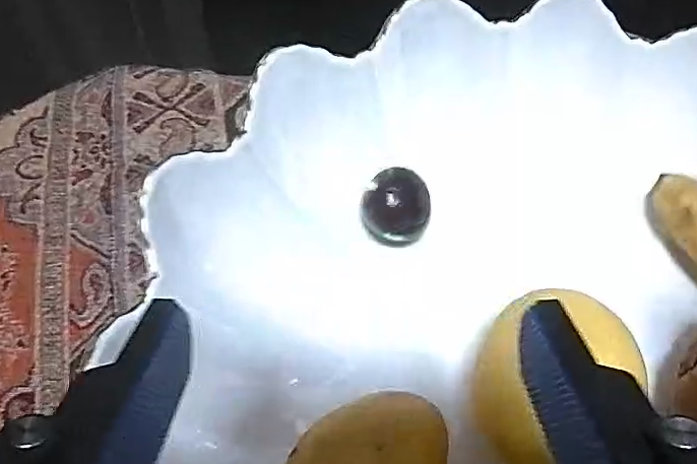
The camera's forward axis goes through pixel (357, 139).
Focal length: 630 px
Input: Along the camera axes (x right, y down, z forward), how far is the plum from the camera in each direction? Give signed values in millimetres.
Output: [15, 20, 225]
